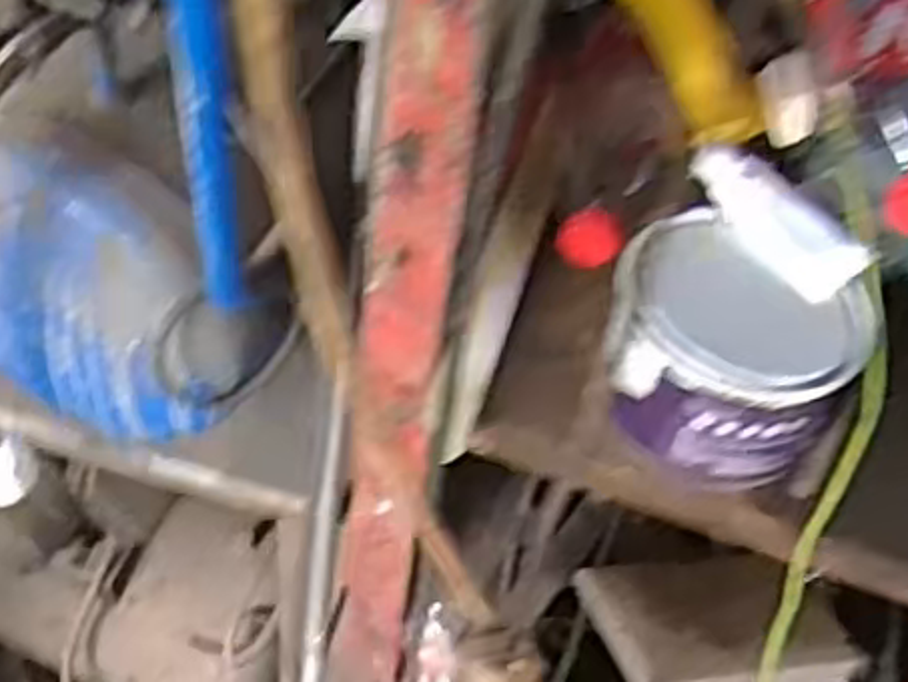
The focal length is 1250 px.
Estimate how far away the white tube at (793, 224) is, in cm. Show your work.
Edge pixels: (693, 154), (848, 283)
True size: about 10.6 cm
Size in the image = sqrt((848 - 693)^2 + (283 - 154)^2) = 202 px
Depth = focal length * true size / size in the image = 1250 * 10.6 / 202 = 65.6 cm
